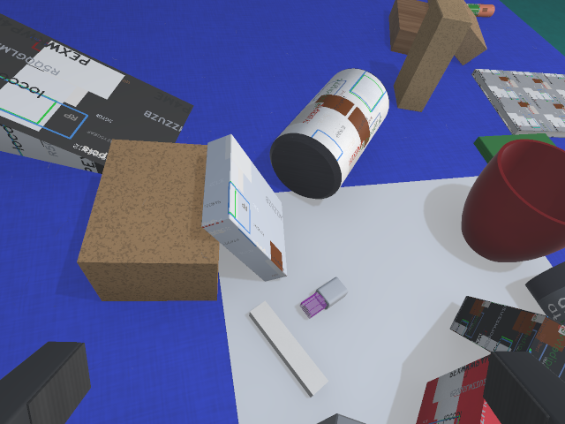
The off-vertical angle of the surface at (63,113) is 73 deg.
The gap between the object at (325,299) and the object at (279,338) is 1.9 centimeters.
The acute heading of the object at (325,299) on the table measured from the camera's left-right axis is 36 deg.
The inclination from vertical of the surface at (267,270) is 0 deg.
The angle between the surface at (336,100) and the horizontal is 9 deg.
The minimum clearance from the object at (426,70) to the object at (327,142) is 6.5 centimeters.
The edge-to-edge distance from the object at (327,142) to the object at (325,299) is 6.9 centimeters.
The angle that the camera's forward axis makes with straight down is 37 deg.
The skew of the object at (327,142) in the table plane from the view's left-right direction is 60 deg.
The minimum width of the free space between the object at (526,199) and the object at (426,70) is 12.8 centimeters.
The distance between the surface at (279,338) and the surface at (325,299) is 4.3 centimeters.
